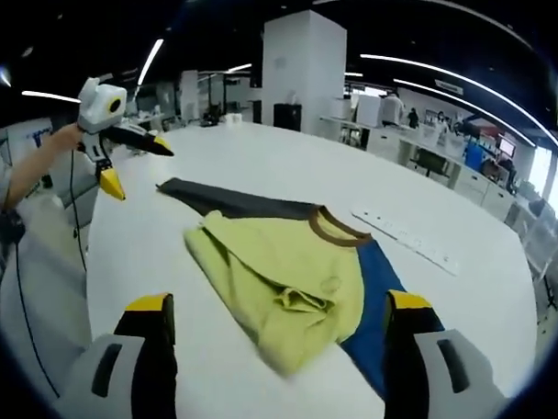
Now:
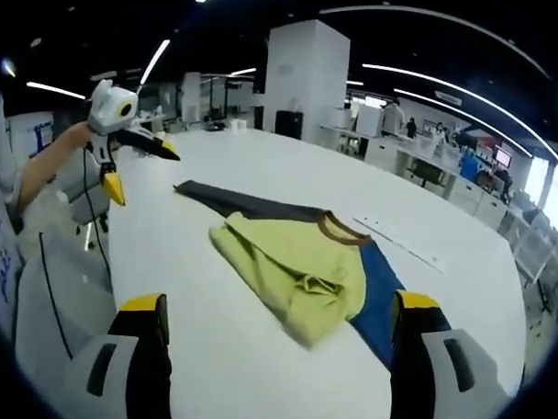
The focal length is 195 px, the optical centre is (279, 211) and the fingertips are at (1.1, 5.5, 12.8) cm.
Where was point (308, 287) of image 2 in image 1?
[289, 303]
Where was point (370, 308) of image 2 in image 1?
[367, 325]
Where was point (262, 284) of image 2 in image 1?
[234, 297]
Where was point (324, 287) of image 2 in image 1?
[309, 303]
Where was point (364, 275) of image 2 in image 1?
[362, 283]
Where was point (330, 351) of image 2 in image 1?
[313, 380]
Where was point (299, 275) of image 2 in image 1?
[280, 286]
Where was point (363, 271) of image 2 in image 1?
[362, 278]
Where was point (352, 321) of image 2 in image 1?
[344, 344]
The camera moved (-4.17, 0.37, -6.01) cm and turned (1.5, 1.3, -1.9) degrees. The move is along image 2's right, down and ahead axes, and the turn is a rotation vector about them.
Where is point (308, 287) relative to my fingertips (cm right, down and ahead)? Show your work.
Same point in image 1: (289, 303)
Lens distortion: too large to triangulate
Depth: about 28.2 cm
Right of the camera: about 4.6 cm
Down from the camera: about 11.7 cm
Offset = (right, down, depth) - fingertips = (4.6, 11.7, 28.2) - (1.1, 5.5, 12.8) = (3.5, 6.2, 15.4) cm
Would the fingertips close on that exact spot? no
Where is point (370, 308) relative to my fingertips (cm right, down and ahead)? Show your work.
Same point in image 1: (367, 325)
Lens distortion: too large to triangulate
Depth: about 26.5 cm
Right of the camera: about 15.0 cm
Down from the camera: about 15.9 cm
Offset = (right, down, depth) - fingertips = (15.0, 15.9, 26.5) - (1.1, 5.5, 12.8) = (13.9, 10.4, 13.7) cm
Would the fingertips close on that exact spot? no
